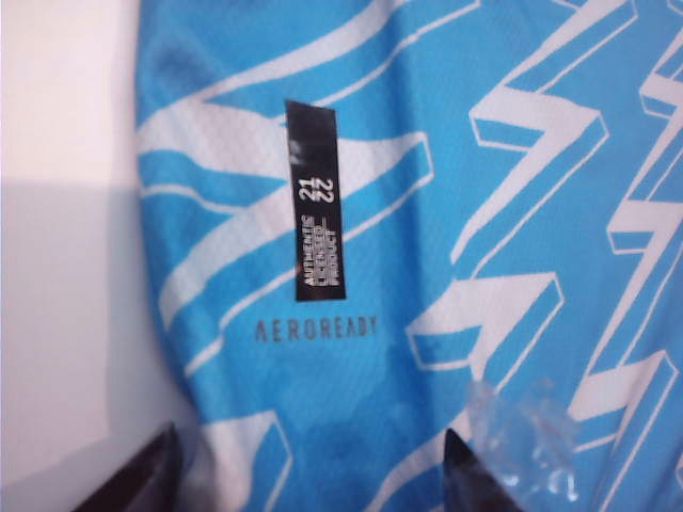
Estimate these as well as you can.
Fingertips to the black label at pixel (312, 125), what's the distance? Use centimetres.
=> Close to 7.6cm.
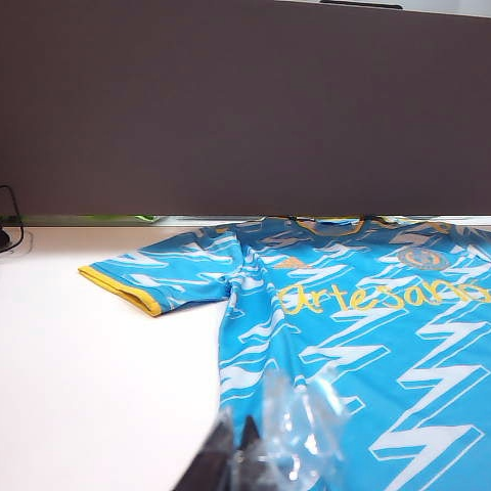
Fingertips to the soccer jersey, what's the distance? Use centimetres.
=> Close to 45.0cm.
